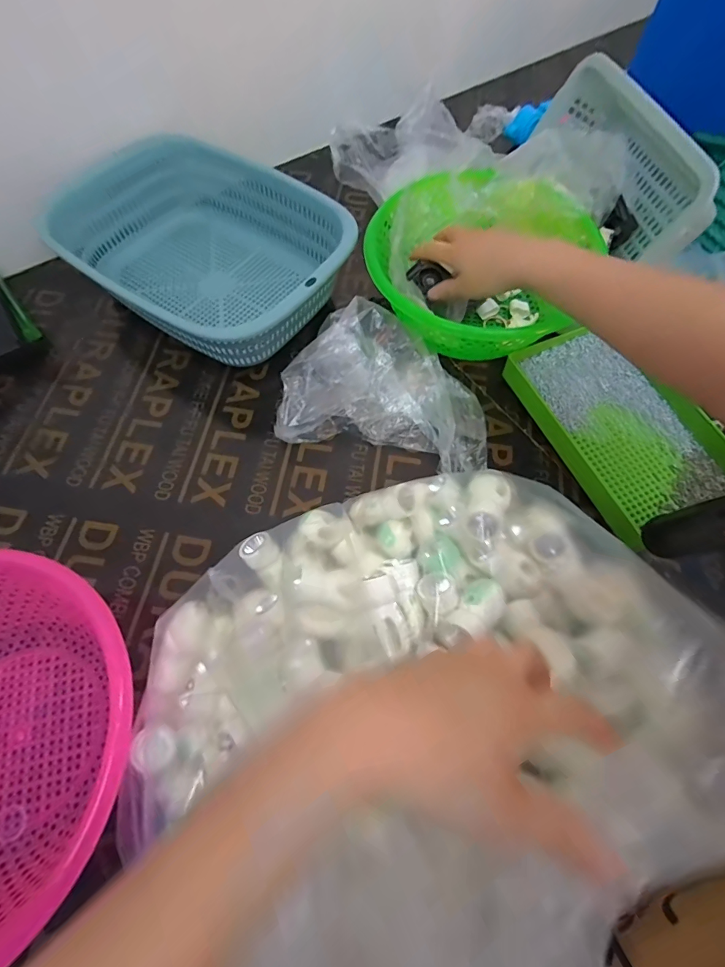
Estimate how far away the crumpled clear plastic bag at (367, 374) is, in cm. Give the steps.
Opposite edges: (273, 425), (486, 425)
Actual size ≈ 22.8 cm
Size in pixels = 486 - 273 = 213 px
Focal length ≈ 420 px
Distance = focal length × actual size / size in pixels = 420 × 22.8 / 213 = 45.0 cm
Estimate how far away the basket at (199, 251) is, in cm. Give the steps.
Opposite edges: (74, 179), (325, 303)
Actual size ≈ 34.9 cm
Size in pixels = √((325 - 74)² + (303 - 179)²) = 280 px
Distance = focal length × actual size / size in pixels = 420 × 34.9 / 280 = 52.4 cm
